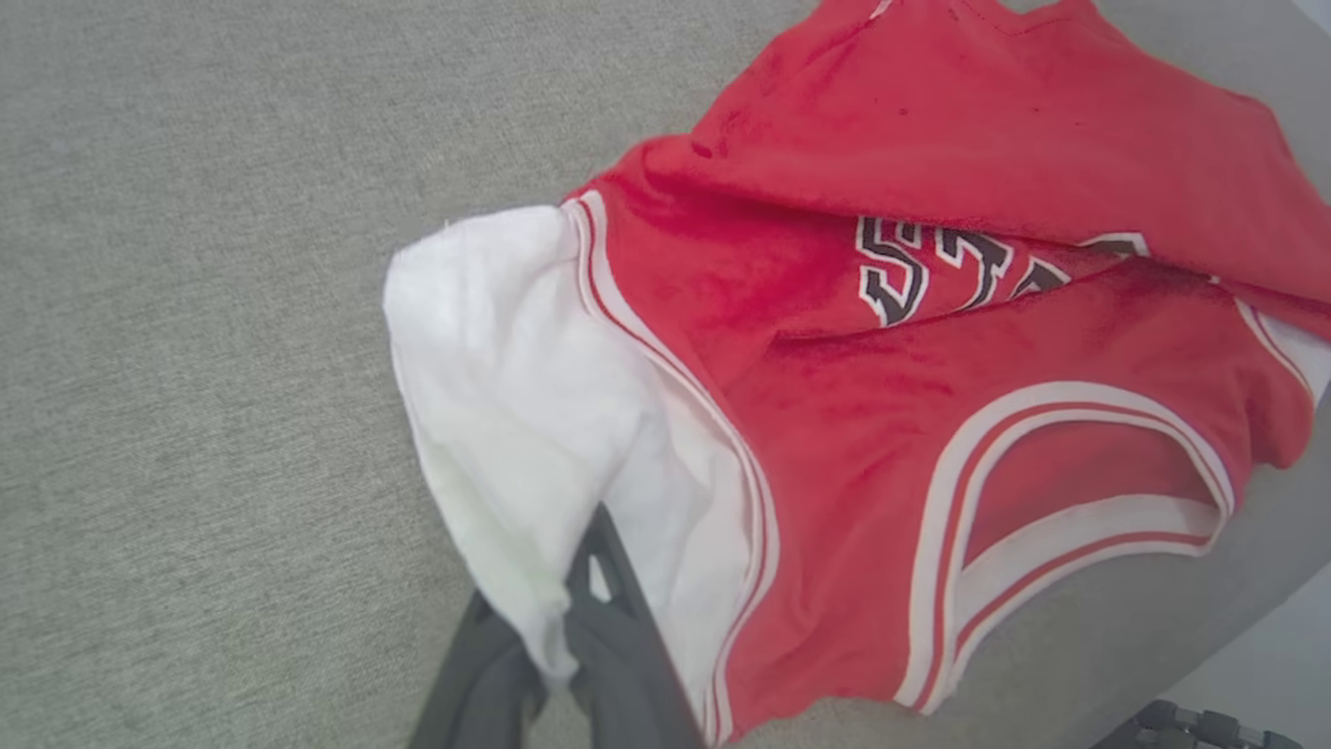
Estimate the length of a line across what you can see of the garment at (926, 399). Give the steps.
Actual size ≈ 21.5 cm
Opposite edges: (737, 78), (1038, 589)
Apparent size = √((1038 − 737)² + (589 − 78)²) = 593 px
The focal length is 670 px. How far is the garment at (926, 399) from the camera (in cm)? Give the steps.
Distance = focal length × actual size / apparent size = 670 × 21.5 / 593 = 24.3 cm
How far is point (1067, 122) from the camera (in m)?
0.27
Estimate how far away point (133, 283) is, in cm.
19.4
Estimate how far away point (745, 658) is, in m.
0.18
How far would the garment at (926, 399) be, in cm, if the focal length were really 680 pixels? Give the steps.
Distance = focal length × actual size / apparent size = 680 × 21.5 / 593 = 24.7 cm
